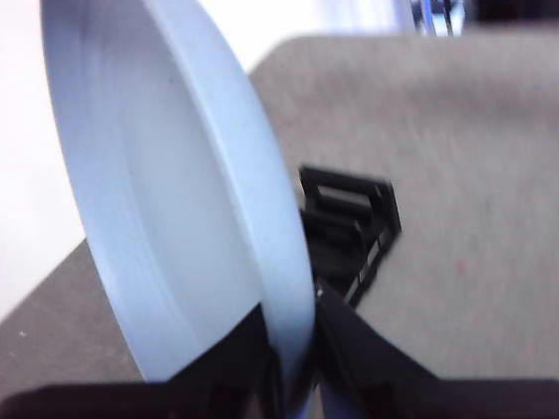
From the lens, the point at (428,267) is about 48.1 centimetres away.
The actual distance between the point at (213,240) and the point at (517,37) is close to 72.0 centimetres.
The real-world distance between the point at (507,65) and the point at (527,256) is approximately 35.1 centimetres.
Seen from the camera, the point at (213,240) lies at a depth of 17.1 centimetres.
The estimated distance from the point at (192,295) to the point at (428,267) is 34.6 centimetres.
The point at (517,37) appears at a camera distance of 69.8 centimetres.
